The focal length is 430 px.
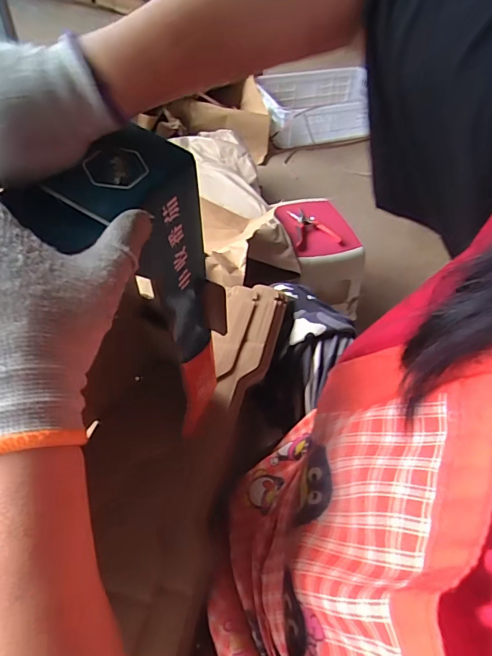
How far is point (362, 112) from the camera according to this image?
203.0 centimetres

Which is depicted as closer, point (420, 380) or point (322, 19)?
point (420, 380)

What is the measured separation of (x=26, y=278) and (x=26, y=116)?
0.089m

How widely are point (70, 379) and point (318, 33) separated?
25.5 centimetres

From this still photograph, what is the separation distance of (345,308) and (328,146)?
1224mm

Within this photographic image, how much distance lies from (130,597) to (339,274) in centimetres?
108.6

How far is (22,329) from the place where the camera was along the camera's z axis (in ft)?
0.583

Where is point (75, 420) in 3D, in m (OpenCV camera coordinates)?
(-0.072, 0.039, 0.180)

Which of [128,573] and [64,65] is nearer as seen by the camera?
[64,65]

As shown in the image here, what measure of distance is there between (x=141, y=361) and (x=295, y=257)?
25.73 inches

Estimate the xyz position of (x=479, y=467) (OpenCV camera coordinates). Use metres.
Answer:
(0.098, 0.058, 0.180)

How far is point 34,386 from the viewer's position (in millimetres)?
172

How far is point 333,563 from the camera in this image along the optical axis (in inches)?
8.08

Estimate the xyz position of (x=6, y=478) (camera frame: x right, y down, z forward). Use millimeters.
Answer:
(-89, 56, 160)

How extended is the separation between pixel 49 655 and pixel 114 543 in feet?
0.934

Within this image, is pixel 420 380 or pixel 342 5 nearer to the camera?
pixel 420 380

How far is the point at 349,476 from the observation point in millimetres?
225

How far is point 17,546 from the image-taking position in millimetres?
155

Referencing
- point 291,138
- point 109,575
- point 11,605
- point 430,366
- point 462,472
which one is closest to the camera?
point 11,605

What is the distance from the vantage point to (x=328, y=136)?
210.5 centimetres

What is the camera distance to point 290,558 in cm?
24.1

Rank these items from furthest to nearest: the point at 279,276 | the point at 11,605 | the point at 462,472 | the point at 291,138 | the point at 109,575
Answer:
the point at 291,138
the point at 279,276
the point at 109,575
the point at 462,472
the point at 11,605

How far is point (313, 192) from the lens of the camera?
1.745 m
